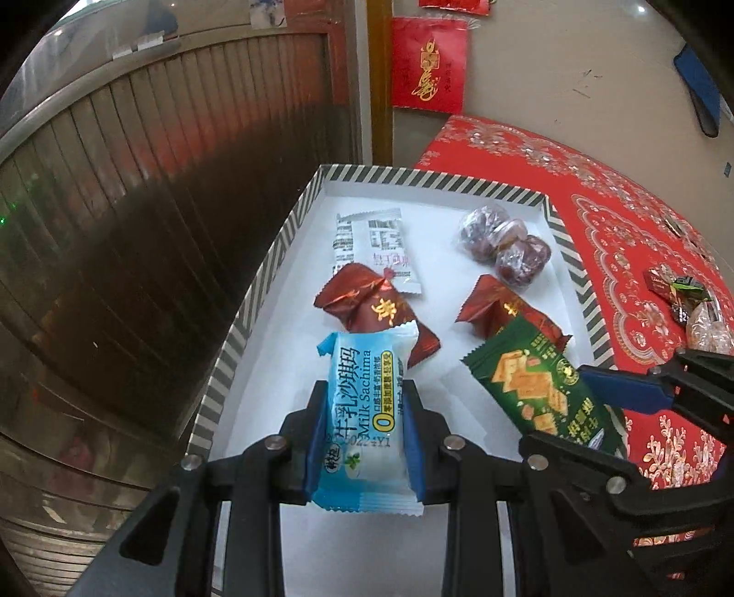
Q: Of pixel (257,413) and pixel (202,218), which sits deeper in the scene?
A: I'd go with pixel (202,218).
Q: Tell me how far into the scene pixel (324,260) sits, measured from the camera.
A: 21.3 centimeters from the camera.
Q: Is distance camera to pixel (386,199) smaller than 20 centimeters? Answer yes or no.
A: no
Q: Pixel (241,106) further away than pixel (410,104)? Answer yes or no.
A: no
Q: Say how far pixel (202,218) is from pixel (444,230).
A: About 27.7 centimeters apart.
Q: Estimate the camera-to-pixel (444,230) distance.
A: It's roughly 22.9 centimeters from the lens.
